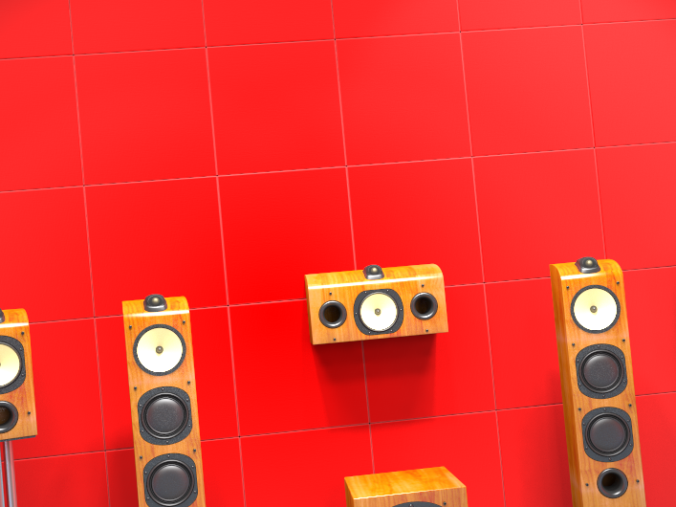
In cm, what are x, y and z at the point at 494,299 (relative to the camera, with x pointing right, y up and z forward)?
(62, -18, 331)

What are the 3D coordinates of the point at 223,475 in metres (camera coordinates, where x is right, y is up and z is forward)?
(-0.43, -0.84, 3.19)

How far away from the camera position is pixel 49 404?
316cm

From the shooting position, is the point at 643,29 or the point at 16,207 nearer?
the point at 16,207

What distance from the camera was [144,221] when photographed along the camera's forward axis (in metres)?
3.24

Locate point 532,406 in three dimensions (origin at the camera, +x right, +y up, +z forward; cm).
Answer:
(76, -60, 330)

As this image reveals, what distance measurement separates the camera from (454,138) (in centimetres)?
335

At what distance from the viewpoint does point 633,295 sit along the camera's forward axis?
132 inches

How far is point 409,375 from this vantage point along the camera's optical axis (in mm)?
3268

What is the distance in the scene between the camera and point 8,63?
324 cm

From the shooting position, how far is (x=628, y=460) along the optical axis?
2763 mm

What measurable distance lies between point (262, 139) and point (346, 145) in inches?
12.8

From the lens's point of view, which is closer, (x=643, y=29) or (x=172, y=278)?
(x=172, y=278)

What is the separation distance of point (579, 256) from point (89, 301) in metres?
1.91

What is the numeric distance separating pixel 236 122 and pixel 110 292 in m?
0.80

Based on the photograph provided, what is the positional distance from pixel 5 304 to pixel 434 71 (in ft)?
6.12

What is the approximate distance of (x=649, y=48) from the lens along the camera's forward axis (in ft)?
11.3

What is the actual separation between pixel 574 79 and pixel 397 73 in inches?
28.1

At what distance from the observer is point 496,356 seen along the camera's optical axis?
3.30 metres

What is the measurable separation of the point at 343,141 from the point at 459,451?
4.22 feet
